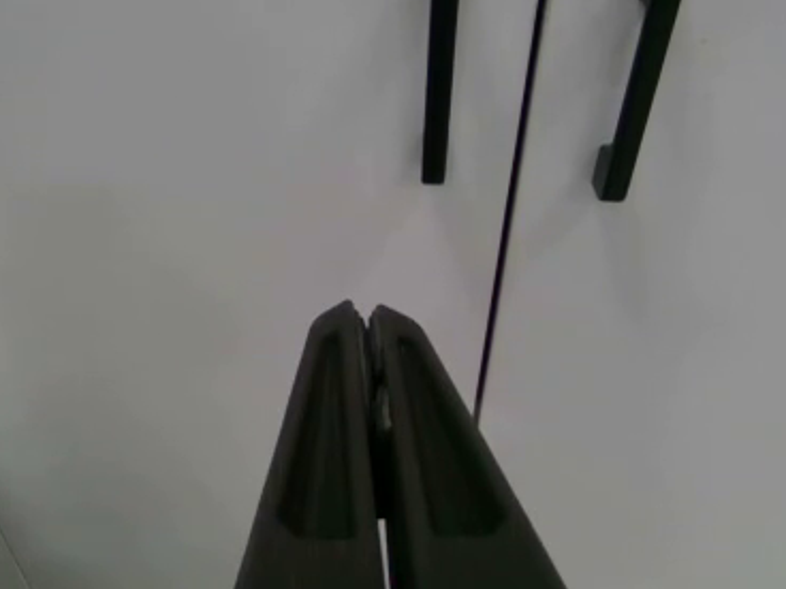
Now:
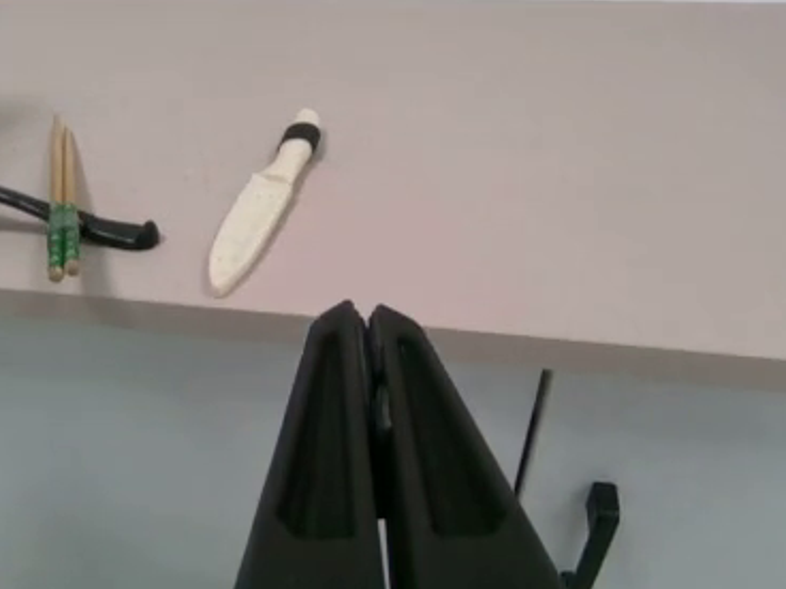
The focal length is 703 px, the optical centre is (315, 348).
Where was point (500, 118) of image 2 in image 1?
out of view
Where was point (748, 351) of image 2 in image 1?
out of view
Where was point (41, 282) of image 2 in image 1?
out of view
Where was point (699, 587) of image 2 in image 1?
[784, 150]
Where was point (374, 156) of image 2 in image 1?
out of view
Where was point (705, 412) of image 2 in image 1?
out of view
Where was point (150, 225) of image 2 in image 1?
out of view
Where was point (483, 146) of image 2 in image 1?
out of view
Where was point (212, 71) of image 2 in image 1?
out of view
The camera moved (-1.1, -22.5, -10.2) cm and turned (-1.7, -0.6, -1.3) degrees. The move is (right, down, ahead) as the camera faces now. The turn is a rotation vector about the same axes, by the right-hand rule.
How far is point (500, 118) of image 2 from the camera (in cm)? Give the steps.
Match in image 1: out of view, so can't triangulate
Depth ≈ 47.7 cm
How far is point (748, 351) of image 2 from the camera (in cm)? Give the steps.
Match in image 1: out of view, so can't triangulate
Depth ≈ 28.3 cm
